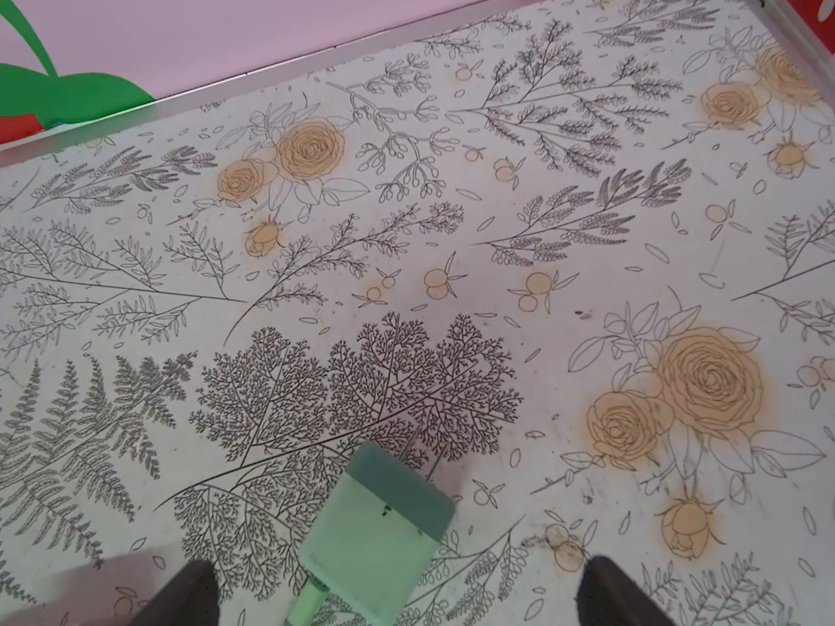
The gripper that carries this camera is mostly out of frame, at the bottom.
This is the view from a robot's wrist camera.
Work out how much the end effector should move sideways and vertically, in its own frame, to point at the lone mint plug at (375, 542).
Left: 9 millimetres, then down: 50 millimetres.
